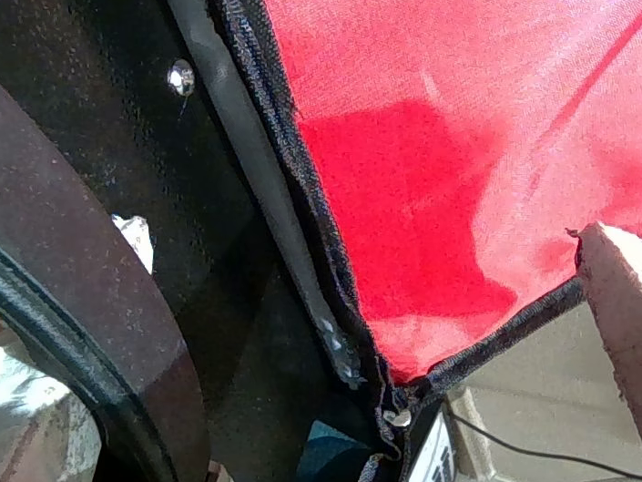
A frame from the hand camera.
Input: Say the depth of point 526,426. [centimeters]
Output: Around 62.7 centimeters
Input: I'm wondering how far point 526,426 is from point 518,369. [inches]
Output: Around 4.4 inches
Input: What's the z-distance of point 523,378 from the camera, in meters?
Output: Around 0.561 meters
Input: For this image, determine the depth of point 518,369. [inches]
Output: Around 21.8 inches
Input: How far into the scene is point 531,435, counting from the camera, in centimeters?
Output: Around 63.6 centimeters
